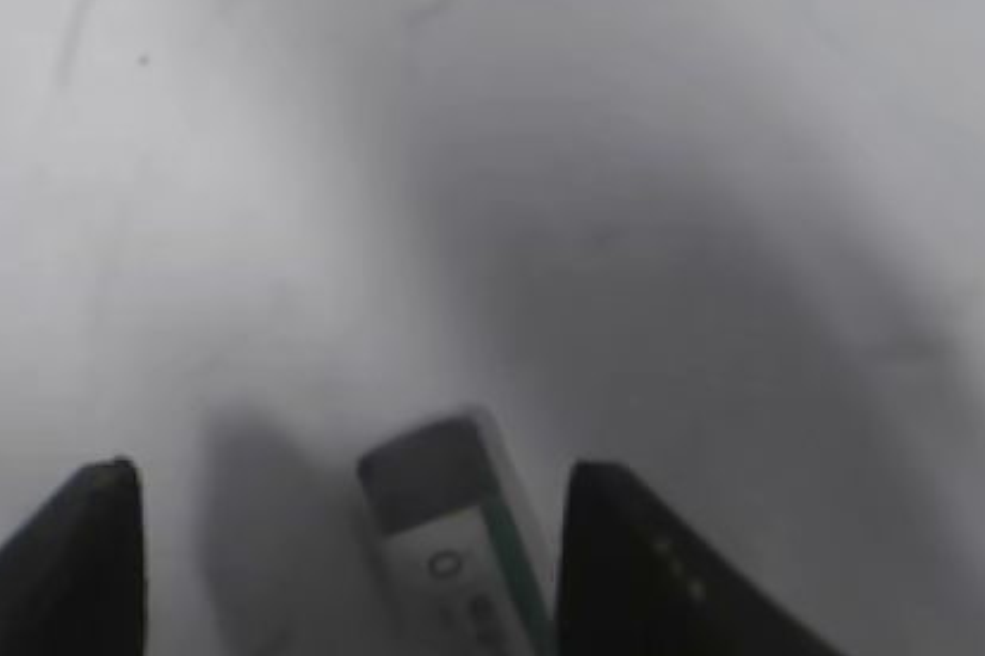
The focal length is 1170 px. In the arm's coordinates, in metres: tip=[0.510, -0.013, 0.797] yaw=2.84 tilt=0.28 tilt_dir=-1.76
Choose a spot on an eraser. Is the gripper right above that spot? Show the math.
Eraser: at (461, 566)
Spot straight below the gripper: (353, 510)
Gap right in the image ≈ 0.013 m
Gap up in the image ≈ -0.006 m
Image right, in the arm's axes = (cos(yaw), sin(yaw)) = (cos(2.84), sin(2.84)) = (-0.955, 0.297)
Image up, in the arm's axes = (-sin(yaw), cos(yaw)) = (-0.297, -0.955)
Move = gap right × image right + gap up × image up = 0.013 × (-0.955, 0.297) + (-0.006) × (-0.297, -0.955) = (-0.011, 0.010) m
Target = tip + move = (0.510, -0.013) + (-0.011, 0.010) = (0.499, -0.003) m
Length of the move = √((-0.011)² + 0.010²) = 0.015 m
Lined up (within 0.02 m)? 0.015 < 0.02, so yes
